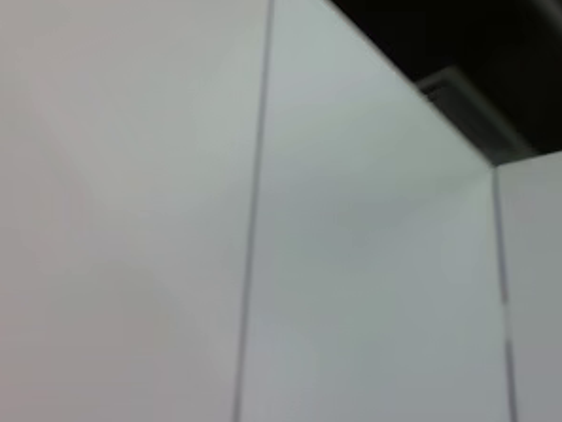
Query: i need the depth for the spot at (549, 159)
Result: around 1207 millimetres
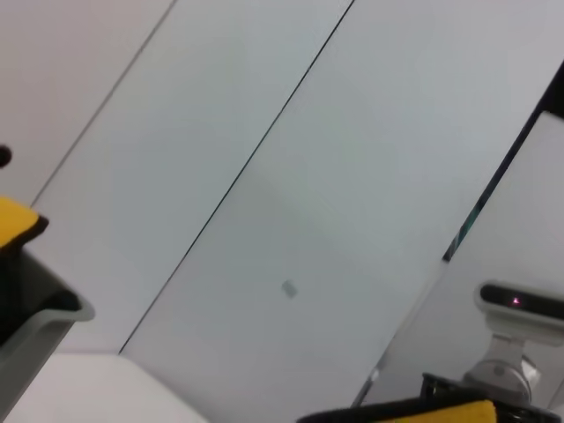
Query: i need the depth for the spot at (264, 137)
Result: around 969 millimetres
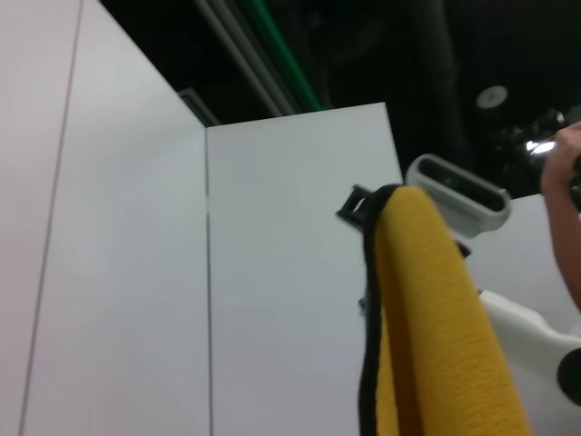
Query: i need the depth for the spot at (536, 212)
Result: around 1467 millimetres
